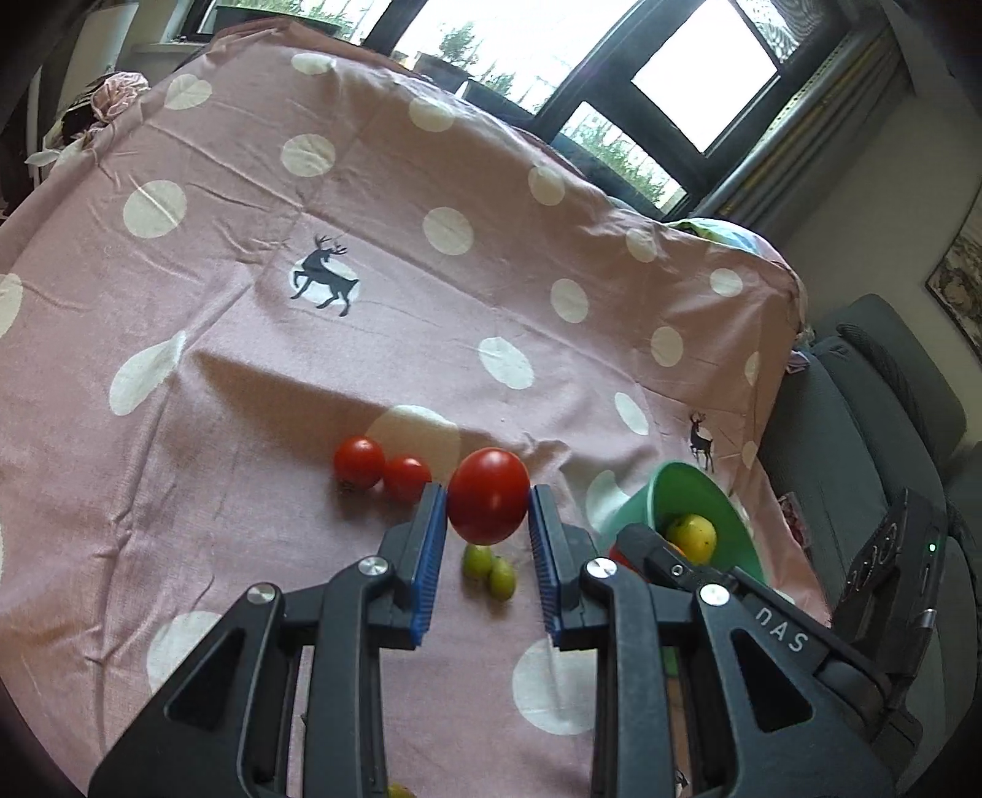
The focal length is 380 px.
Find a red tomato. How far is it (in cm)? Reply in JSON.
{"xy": [489, 486], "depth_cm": 11.5}
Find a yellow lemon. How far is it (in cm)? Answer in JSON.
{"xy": [693, 533], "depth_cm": 29.6}
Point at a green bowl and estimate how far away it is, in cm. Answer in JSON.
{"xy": [676, 488], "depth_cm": 31.2}
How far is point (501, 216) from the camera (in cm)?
44.6
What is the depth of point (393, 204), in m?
0.371
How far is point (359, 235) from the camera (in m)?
0.340
